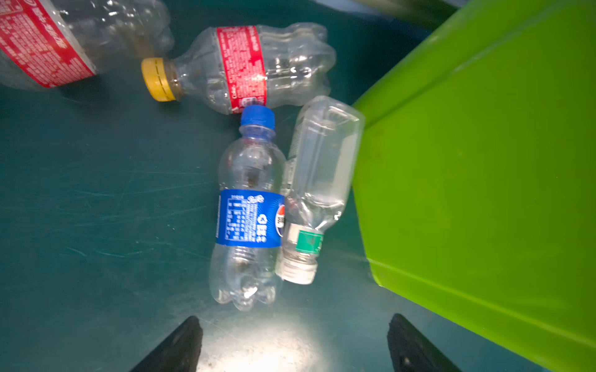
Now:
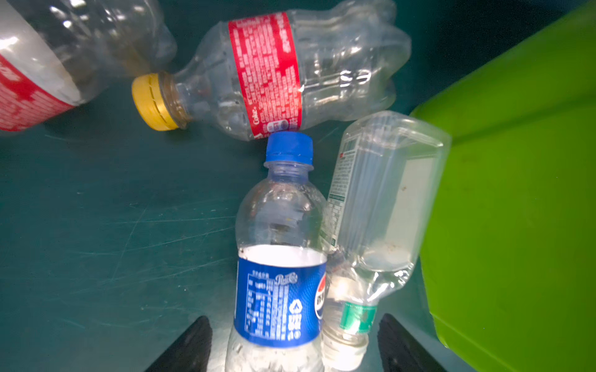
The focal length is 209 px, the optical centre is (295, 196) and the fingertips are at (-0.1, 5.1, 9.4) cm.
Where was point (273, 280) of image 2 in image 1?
[246, 200]
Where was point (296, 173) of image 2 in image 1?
[263, 134]
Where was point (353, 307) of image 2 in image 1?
[304, 233]
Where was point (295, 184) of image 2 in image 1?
[262, 141]
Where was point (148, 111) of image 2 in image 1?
[153, 83]
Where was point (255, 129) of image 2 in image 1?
[233, 102]
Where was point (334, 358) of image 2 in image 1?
[291, 275]
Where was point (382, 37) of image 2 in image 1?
[317, 48]
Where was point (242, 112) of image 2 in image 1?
[225, 88]
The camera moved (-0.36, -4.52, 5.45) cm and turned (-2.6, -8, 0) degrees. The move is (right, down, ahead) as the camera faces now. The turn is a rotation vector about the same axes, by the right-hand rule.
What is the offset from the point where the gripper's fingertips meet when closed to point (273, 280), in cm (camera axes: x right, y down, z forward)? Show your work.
Same point in image 1: (246, 200)
Lens distortion: small
Corrected for the turn = (246, 200) rotated by (2.6, 8, 0) degrees = (276, 191)
Shift in y = 191 - 280 = -89 px
Pixels from centre = 191 - 196 = -5 px
Depth = (focal length · move down - pixels from centre · move ahead) / shift = (209 · (-4.52) - (-5) · 5.45) / (-89) = (-944.68 - (-27.25)) / (-89) = -917.43 / (-89) = 10.3 cm
Right of the camera ≈ -1.1 cm
Down from the camera ≈ 3.9 cm
From the fingertips = (right, down, depth) - fingertips = (-1.1, 3.9, 10.3) - (-0.1, 5.1, 9.4) = (-1.0, -1.2, 0.9) cm
Would closing now pinch that exact spot? maybe
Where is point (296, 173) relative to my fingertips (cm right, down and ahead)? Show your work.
Same point in image 1: (263, 134)
Lens distortion: small, but non-square pixels can throw off triangulation
Depth ≈ 12.5 cm
Right of the camera = (x - centre x) · depth / focal length = (296 - 295) · 12.5 / 209 = 0.1 cm
Down from the camera = (y - centre y) · depth / focal length = (173 - 196) · 12.5 / 209 = -1.4 cm
From the fingertips = (right, down, depth) - fingertips = (0.1, -1.4, 12.5) - (-0.1, 5.1, 9.4) = (0.2, -6.5, 3.1) cm
Would closing now pinch that exact spot? no
